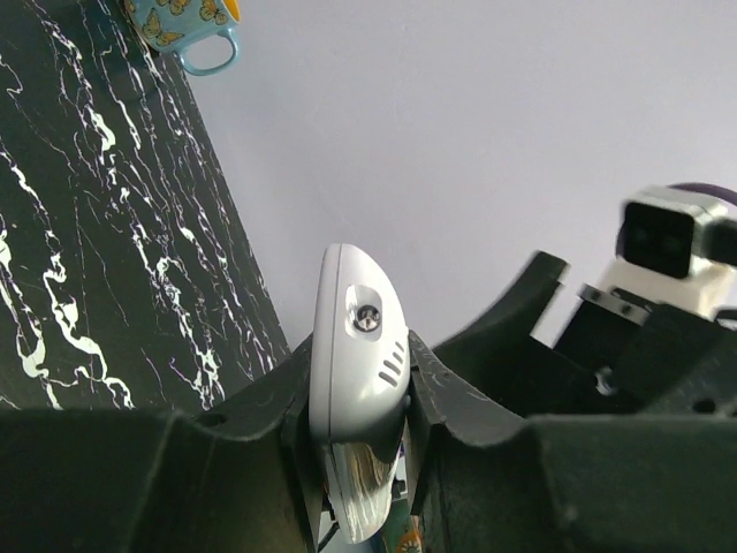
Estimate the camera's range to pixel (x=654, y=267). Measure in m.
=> Close to 0.251 m.
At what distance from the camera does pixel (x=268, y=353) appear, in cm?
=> 65.8 cm.
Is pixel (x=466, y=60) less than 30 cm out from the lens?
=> No
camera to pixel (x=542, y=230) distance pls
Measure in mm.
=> Looks like 737 mm.
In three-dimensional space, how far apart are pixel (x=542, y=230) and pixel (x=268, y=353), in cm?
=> The distance is about 47.9 cm.
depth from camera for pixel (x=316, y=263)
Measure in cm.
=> Estimated at 77.1 cm.
